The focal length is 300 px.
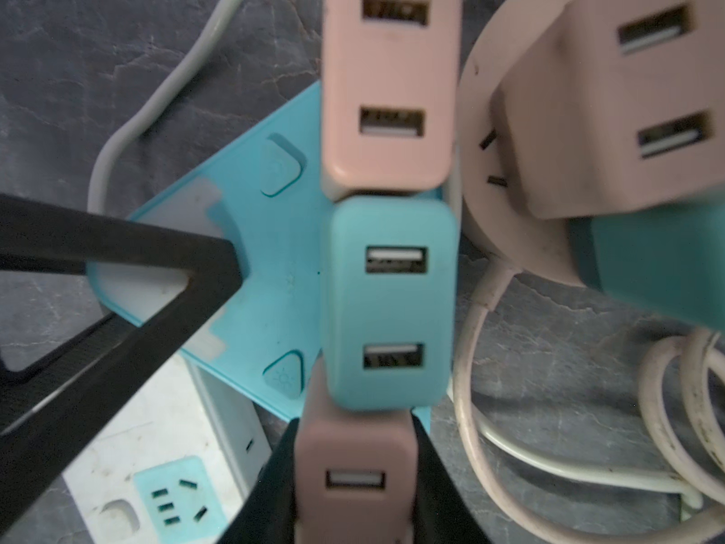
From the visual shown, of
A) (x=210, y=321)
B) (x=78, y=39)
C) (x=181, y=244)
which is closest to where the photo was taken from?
(x=181, y=244)

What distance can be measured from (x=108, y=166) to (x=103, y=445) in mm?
115

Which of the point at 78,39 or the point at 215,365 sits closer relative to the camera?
the point at 215,365

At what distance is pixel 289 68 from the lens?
13.1cm

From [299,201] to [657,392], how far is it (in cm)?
16.6

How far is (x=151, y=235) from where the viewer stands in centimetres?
7.6

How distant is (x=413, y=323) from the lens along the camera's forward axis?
0.201 ft

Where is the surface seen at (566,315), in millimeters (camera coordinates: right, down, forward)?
(90, 18, 140)

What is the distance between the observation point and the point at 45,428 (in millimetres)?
56

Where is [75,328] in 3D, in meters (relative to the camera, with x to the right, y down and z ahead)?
(-0.149, 0.027, 0.150)

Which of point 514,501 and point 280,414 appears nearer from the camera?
point 280,414

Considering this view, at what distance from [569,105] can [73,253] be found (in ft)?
0.369

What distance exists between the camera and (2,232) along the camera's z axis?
5.3cm

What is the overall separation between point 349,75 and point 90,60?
6.22 inches

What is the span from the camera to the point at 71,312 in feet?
0.490

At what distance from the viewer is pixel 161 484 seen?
127mm

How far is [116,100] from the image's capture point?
0.443ft

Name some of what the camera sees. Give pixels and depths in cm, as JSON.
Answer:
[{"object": "round hub", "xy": [476, 155], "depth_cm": 10.7}, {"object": "socket", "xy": [270, 282], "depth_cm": 10.1}, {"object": "teal plug", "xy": [390, 302], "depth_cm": 6.0}]
